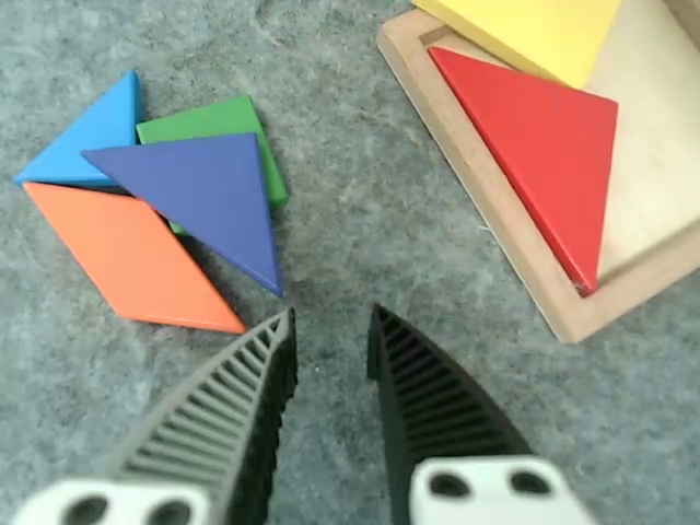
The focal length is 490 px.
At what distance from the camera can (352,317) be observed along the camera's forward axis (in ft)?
0.47

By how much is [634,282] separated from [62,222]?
6.46 inches

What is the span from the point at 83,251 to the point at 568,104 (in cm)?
14.9

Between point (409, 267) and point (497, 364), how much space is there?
0.123ft

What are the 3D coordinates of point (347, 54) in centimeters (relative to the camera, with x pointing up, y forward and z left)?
(6.7, 15.8, 0.0)

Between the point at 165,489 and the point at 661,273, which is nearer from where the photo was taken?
the point at 165,489

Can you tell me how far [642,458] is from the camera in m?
0.14

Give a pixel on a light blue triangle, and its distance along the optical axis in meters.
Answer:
(93, 131), 0.138 meters

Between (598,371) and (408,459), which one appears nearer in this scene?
(408,459)

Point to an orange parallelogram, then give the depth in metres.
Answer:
(126, 257), 0.133 metres

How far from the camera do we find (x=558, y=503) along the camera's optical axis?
7.1 cm

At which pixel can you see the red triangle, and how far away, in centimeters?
[541, 121], 15.3 centimeters

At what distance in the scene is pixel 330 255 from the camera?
14.5 centimetres

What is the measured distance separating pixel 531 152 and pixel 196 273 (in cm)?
10.5

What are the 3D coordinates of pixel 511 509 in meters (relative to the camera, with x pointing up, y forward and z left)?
(-0.035, 0.071, -0.023)

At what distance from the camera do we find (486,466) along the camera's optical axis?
0.08 metres

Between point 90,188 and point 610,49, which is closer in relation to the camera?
point 90,188

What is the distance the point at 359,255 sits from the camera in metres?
0.15

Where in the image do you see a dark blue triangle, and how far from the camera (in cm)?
[209, 191], 13.2 cm

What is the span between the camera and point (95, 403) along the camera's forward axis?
5.19 inches

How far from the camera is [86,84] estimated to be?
0.490 ft
